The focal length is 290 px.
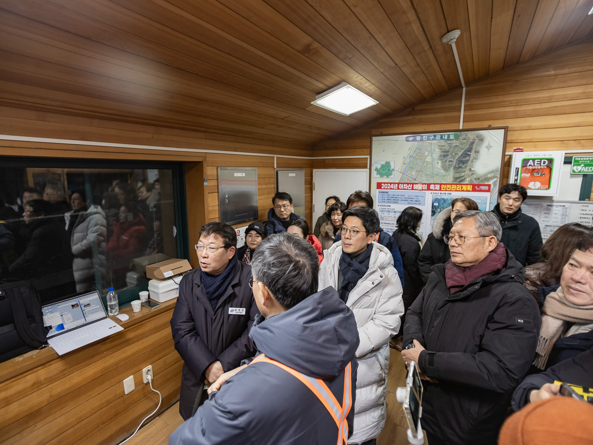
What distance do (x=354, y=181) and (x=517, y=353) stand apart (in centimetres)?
339

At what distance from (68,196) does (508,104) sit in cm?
451

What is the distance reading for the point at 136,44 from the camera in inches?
50.0

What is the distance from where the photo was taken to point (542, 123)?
129 inches

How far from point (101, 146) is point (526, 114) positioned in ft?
14.0

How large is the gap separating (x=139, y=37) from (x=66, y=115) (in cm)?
91

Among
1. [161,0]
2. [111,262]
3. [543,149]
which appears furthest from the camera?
[543,149]

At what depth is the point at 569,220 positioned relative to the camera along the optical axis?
3244mm

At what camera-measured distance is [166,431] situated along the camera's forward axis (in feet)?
7.28

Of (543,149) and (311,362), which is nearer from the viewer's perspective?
(311,362)

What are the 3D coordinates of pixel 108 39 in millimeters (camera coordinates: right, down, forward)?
(-788, -767, 1188)

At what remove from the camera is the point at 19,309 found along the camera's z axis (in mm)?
1709

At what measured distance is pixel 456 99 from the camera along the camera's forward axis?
3.67m

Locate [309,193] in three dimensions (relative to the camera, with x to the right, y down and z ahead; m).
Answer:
(0.20, -0.46, 4.66)

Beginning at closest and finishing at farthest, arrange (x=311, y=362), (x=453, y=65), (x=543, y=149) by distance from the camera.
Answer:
1. (x=311, y=362)
2. (x=453, y=65)
3. (x=543, y=149)

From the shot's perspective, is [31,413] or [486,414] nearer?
[486,414]

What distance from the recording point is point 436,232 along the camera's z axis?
8.23ft

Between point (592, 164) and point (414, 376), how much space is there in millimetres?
3599

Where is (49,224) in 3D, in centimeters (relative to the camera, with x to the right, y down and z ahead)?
(-172, 2, 197)

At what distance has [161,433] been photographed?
221 cm

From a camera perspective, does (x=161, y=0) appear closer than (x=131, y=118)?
Yes

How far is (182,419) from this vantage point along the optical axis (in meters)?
2.31

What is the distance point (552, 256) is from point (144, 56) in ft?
8.52
